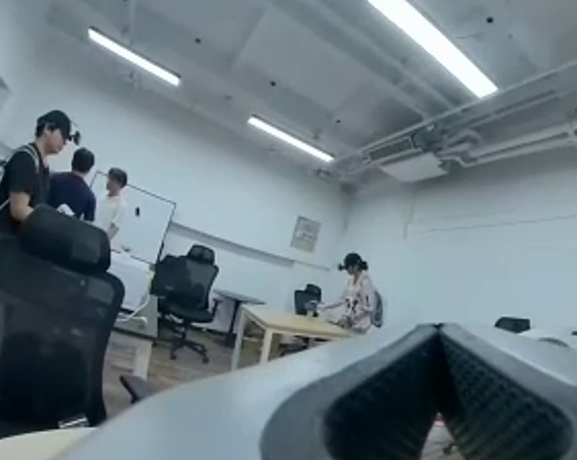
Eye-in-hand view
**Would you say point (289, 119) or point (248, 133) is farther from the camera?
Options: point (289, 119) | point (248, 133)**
point (248, 133)

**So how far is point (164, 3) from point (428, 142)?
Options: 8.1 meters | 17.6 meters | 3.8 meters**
3.8 meters

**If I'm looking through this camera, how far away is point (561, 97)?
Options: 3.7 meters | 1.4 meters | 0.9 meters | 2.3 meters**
2.3 meters

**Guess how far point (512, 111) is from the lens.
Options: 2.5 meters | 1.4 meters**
2.5 meters

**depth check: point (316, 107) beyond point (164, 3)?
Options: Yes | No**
Yes

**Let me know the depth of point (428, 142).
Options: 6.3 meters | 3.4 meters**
3.4 meters

